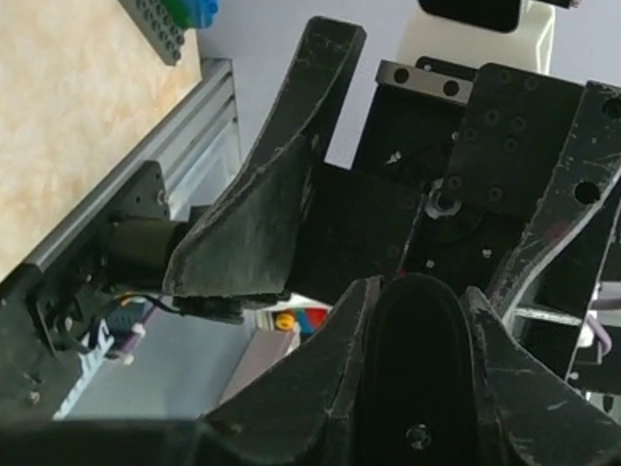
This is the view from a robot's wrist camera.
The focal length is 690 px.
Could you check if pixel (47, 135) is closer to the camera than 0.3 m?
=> no
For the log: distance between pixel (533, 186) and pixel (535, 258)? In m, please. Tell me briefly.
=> The distance of pixel (533, 186) from pixel (535, 258) is about 0.053 m.
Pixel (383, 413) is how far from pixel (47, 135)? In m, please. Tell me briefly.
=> The Euclidean distance from pixel (47, 135) to pixel (383, 413) measures 0.478 m.
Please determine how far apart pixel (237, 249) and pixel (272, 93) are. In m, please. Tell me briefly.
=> Between pixel (237, 249) and pixel (272, 93), the distance is 0.654 m.
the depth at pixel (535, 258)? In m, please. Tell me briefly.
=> The camera's distance to pixel (535, 258) comes out to 0.184 m.
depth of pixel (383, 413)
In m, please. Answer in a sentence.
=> From the viewpoint of this photo, pixel (383, 413) is 0.084 m away.
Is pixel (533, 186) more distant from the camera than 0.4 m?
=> no
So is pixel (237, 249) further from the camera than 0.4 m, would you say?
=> no
